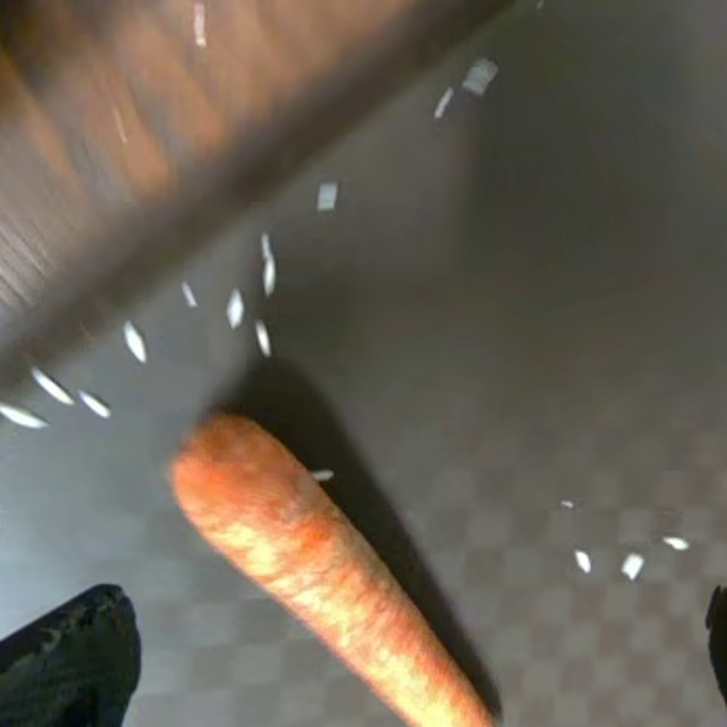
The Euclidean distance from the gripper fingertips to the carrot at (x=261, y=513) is 0.065 m.
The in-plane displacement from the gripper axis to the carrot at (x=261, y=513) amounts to 0.034 m to the left and 0.021 m down.
